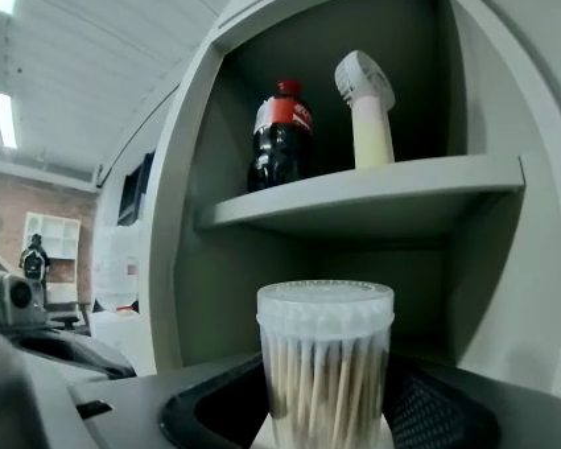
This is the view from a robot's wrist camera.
* **sensor-to-cola bottle at (280,138) distance:** 18.6 centimetres
* **dist the cola bottle at (280,138) to the white handheld fan at (366,110):** 8.0 centimetres
* **range to the white handheld fan at (366,110):** 14.3 centimetres
* **the spot at pixel (487,186) camera distance:** 7.8 centimetres
* **depth at the spot at pixel (326,144):** 45.8 centimetres
* **nearer to lens (the spot at pixel (338,264) / the spot at pixel (221,292)):** The spot at pixel (221,292)
* **the spot at pixel (314,102) distance from lens:** 33.9 centimetres
* **the spot at pixel (461,353) distance from viewpoint:** 15.9 centimetres
